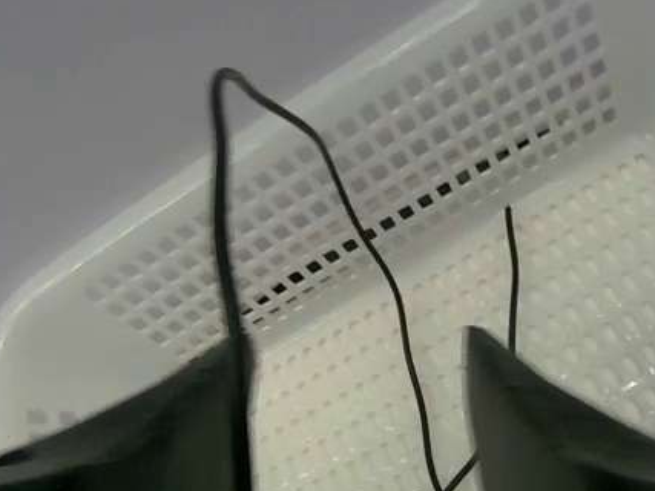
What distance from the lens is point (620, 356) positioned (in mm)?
245

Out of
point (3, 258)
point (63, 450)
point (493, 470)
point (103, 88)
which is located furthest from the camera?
point (3, 258)

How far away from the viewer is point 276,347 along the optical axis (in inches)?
12.68

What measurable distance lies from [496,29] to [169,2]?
0.12m

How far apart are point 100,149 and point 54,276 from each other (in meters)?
0.07

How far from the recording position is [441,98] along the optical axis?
0.819 ft

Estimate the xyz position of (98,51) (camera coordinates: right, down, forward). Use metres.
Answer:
(-0.074, -0.063, 0.205)

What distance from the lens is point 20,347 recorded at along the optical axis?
0.27 m

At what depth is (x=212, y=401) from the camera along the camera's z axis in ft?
0.37

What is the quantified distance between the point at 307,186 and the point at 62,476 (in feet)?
0.67

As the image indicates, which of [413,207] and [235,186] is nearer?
[235,186]

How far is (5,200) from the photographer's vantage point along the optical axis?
23.8 centimetres

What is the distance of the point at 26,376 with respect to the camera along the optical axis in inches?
10.36

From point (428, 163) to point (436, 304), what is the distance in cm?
6.9

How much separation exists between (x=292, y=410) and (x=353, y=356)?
0.04 meters

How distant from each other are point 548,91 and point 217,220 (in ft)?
0.50

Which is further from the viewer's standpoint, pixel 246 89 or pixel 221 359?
pixel 246 89

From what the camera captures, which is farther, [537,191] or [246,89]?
[537,191]

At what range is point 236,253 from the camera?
0.909 ft

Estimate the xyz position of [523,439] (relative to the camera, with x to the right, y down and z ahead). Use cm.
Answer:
(2.9, 2.9, 8.7)

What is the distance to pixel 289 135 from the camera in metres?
0.25

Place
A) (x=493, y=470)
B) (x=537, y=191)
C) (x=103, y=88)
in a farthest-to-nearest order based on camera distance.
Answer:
(x=537, y=191), (x=103, y=88), (x=493, y=470)

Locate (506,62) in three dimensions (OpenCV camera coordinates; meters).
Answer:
(0.073, -0.075, 0.244)
